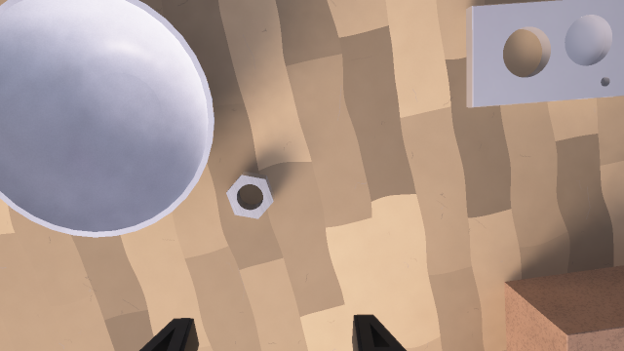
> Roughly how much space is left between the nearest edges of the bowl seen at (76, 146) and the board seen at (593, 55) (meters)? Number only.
0.156
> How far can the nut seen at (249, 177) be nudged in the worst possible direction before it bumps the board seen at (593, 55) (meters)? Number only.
0.135
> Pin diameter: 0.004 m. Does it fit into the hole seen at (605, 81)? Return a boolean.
true
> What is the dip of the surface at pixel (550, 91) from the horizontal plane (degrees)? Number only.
0
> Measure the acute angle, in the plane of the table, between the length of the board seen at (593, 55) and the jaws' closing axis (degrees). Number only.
4
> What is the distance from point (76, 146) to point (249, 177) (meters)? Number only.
0.107
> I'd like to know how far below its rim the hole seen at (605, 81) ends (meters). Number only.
0.005
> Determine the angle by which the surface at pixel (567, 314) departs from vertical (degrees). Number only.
0
